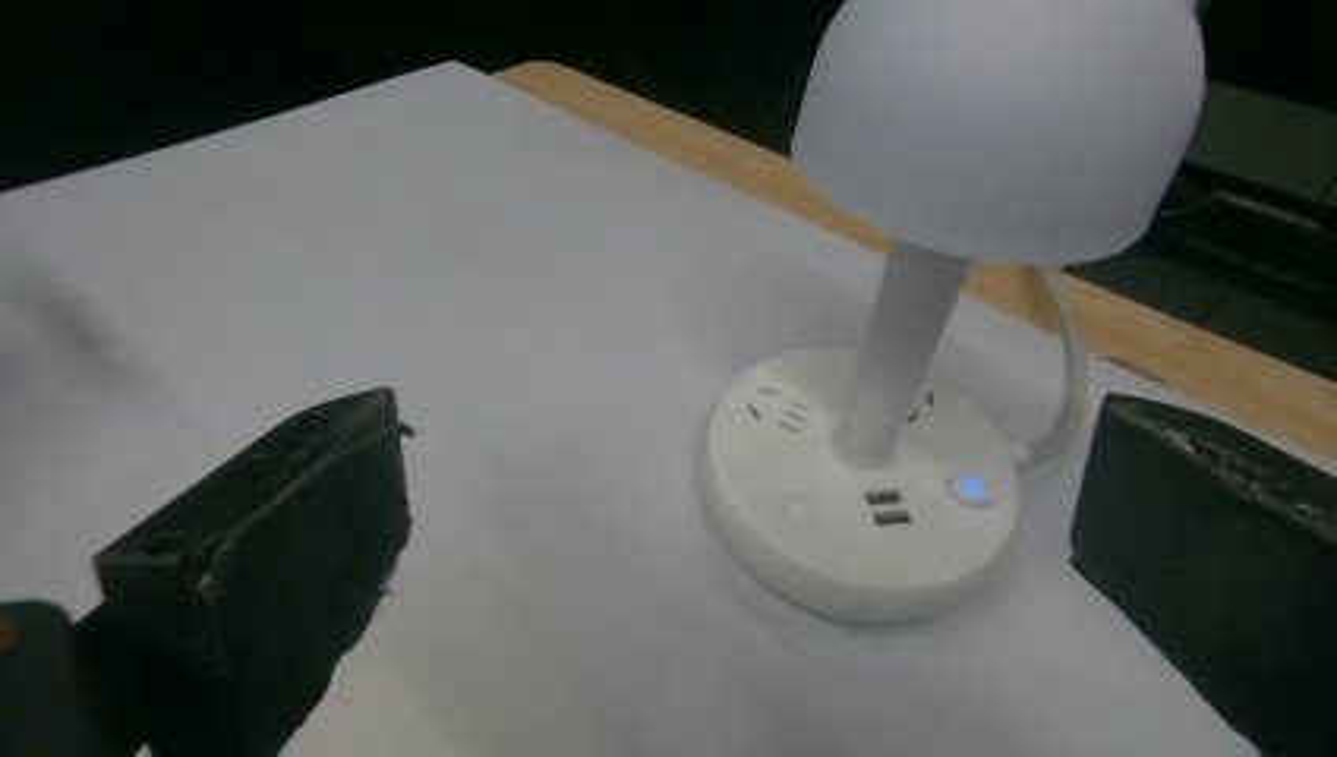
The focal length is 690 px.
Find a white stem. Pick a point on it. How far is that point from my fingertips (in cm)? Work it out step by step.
Where the fingertips would meet: at (721, 418), depth ≈ 11.2 cm
White stem: at (922, 275), depth ≈ 19.2 cm
Forward = object depth − fingertip depth = 19.2 − 11.2 = 8.0 cm
Right of the fingertips ≈ 6.3 cm
Down from the fingertips ≈ -3.5 cm
Total distance = √(forward² + right² + down²) = √(8.0² + 6.3² + (-3.5)²) = 10.8 cm
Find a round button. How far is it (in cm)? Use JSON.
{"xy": [966, 484], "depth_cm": 24.3}
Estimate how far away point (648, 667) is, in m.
0.224
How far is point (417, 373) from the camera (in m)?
0.315
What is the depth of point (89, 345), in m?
0.318
